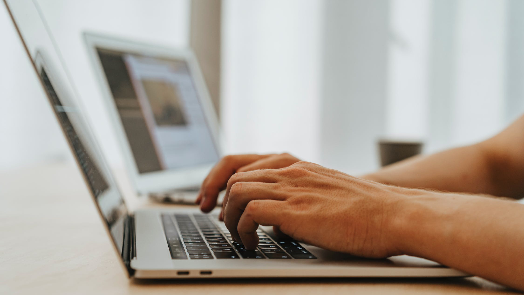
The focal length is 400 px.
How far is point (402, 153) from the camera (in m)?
1.193
